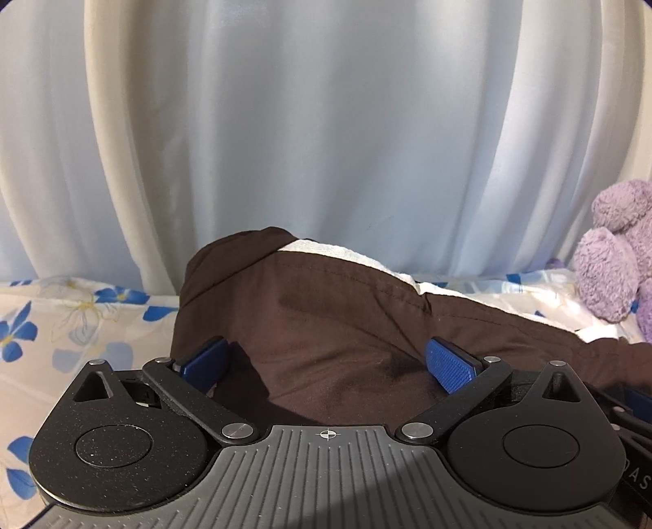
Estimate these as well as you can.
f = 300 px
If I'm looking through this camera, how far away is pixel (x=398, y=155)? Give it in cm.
Roughly 34.3 cm.
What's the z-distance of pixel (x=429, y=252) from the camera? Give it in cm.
Roughly 43.7 cm.
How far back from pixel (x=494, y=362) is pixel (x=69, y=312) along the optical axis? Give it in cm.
Roughly 14.9 cm.
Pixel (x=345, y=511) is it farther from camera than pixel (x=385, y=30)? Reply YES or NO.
NO.
